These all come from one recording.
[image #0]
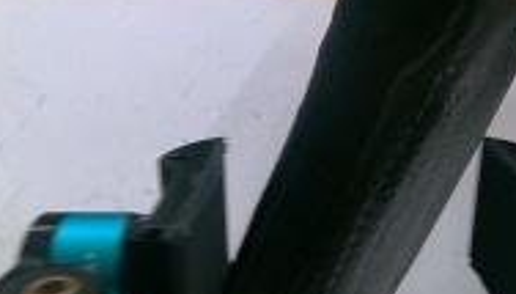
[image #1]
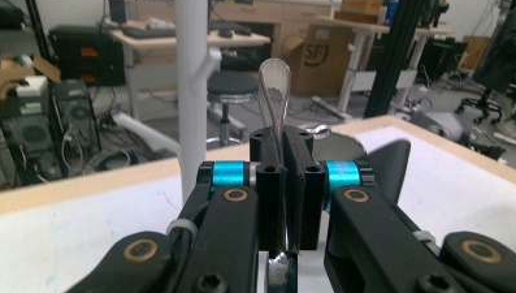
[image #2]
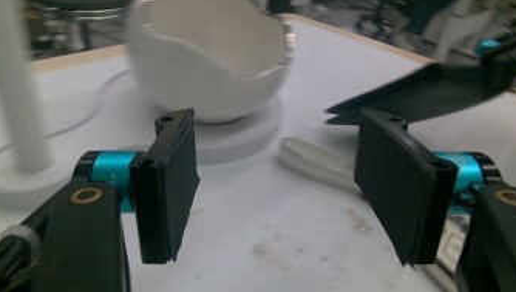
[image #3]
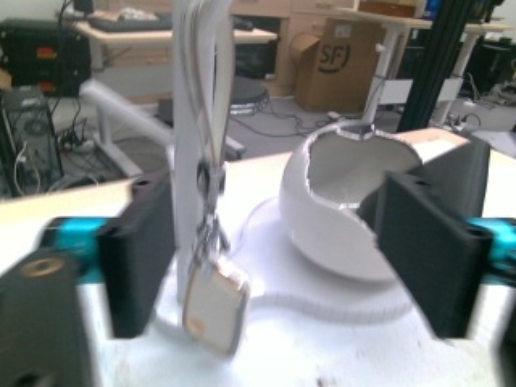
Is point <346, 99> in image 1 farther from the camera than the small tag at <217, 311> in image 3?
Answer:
Yes
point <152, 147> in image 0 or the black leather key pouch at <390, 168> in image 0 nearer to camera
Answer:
The black leather key pouch at <390, 168> in image 0
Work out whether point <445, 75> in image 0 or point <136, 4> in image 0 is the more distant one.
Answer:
Point <136, 4> in image 0
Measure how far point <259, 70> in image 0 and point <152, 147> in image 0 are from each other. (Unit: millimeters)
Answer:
99 mm
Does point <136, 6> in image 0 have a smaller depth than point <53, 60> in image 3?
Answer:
Yes
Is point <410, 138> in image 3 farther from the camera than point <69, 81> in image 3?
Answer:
No
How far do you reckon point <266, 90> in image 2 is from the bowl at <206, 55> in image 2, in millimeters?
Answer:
60 mm
